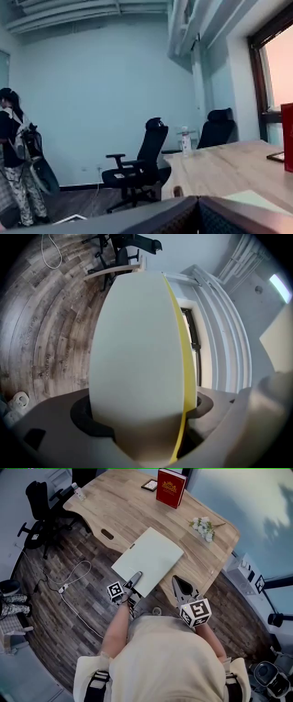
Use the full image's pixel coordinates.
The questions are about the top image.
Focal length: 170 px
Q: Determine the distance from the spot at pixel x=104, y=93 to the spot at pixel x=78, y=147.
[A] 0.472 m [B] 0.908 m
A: [B]
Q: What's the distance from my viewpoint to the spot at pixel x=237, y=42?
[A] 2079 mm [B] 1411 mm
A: [B]
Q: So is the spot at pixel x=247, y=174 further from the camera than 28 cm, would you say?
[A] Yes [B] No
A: [A]
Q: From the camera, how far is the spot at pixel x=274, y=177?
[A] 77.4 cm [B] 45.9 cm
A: [B]
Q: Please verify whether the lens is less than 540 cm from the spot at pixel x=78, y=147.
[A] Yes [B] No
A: [A]
